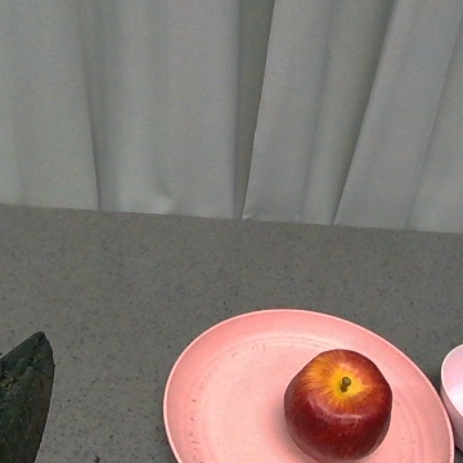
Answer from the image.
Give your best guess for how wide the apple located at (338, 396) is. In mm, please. 81 mm
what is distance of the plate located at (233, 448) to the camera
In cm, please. 40.1 cm
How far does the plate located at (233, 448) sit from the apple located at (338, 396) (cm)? 9.7 cm
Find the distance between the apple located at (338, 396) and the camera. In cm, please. 36.2 cm
